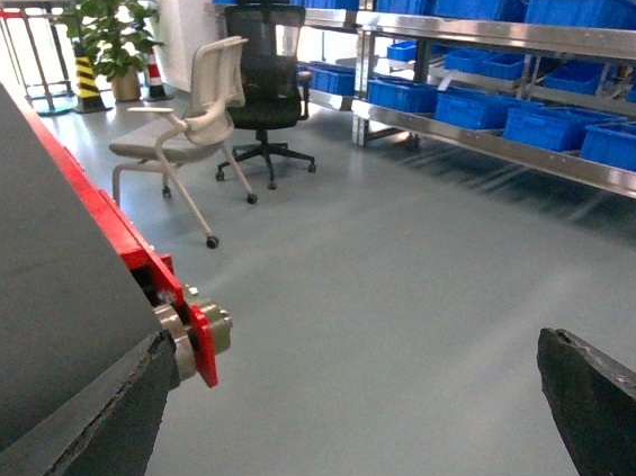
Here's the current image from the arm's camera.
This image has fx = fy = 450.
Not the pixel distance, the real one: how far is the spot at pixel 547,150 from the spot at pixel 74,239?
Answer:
224.9 centimetres.
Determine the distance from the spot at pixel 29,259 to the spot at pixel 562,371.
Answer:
59.0 centimetres.
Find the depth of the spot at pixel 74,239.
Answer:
57.9 centimetres.
